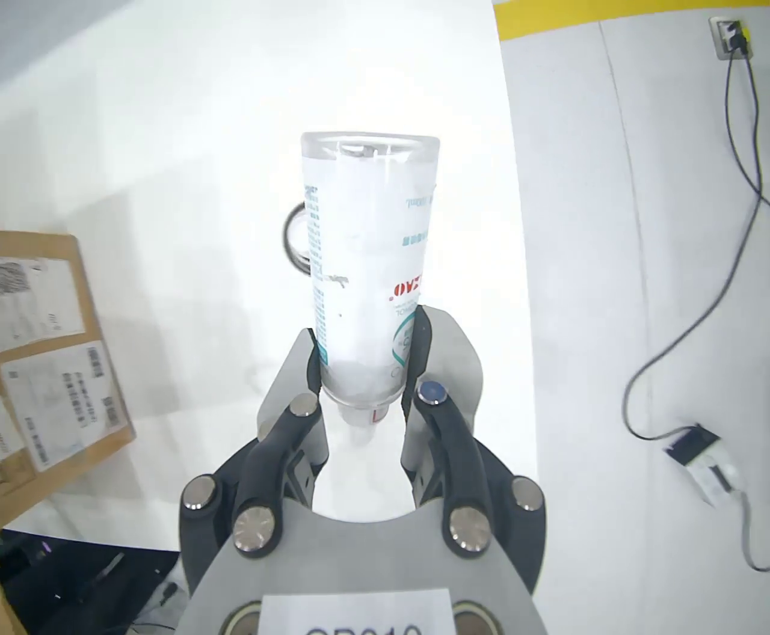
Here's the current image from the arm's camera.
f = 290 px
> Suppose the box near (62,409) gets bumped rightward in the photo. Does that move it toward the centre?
yes
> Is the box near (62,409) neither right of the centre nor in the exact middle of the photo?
yes
